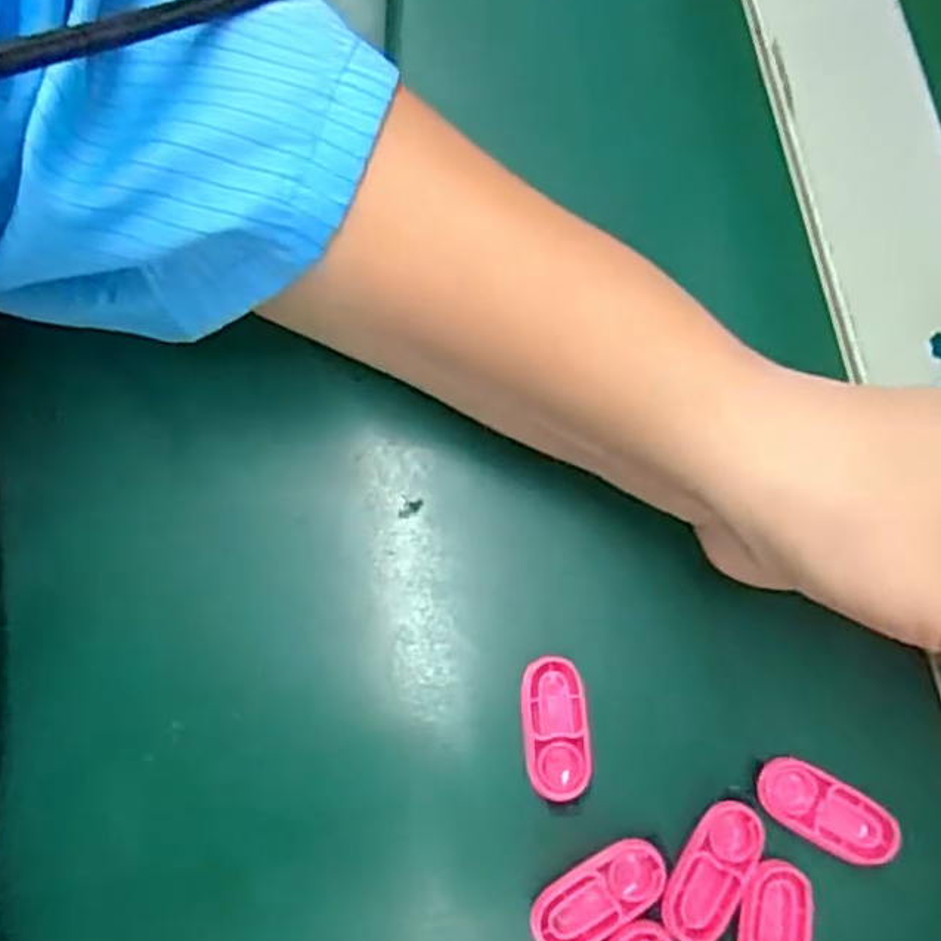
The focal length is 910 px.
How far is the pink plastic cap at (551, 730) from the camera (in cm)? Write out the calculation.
Edges: (549, 656), (562, 805)
True size ~ 3.7 cm
Size in pixels = sqrt((562 - 549)**2 + (805 - 656)**2) = 150 px
Depth = focal length * true size / size in pixels = 910 * 3.7 / 150 = 22.4 cm
